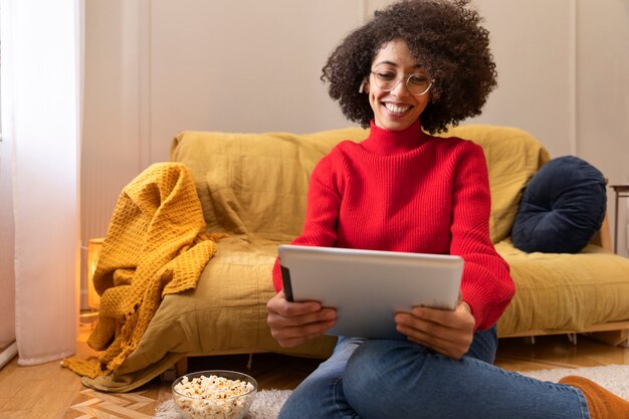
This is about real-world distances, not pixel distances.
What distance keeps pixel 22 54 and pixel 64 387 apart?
1023 millimetres

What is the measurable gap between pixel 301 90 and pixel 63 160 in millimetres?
1315

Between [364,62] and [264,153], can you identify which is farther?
[264,153]

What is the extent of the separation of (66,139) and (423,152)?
4.46 ft

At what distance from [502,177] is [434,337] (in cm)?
187

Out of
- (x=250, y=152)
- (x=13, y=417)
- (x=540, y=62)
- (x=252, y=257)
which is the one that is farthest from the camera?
(x=540, y=62)

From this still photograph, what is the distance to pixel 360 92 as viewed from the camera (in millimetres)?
1369

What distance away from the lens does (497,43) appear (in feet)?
10.9

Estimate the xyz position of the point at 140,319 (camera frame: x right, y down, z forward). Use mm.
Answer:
(-500, 314, 1841)

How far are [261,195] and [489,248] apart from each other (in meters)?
1.50

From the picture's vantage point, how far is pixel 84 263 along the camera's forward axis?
289cm

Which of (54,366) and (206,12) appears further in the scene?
(206,12)

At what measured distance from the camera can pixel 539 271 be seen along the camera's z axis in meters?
2.12

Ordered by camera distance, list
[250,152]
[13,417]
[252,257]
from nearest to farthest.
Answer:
[13,417], [252,257], [250,152]

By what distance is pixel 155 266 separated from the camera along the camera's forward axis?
1881 millimetres

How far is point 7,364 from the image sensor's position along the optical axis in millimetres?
2029

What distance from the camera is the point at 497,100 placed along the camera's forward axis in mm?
3326

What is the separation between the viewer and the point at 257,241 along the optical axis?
2.42 metres

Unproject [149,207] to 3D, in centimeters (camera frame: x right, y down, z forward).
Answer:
(-52, -1, 202)

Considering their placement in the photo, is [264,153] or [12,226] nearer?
[12,226]

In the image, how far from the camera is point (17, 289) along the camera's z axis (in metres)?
1.99

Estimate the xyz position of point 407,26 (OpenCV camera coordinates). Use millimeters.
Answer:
(178, -350, 1227)

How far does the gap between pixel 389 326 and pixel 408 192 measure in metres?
0.32
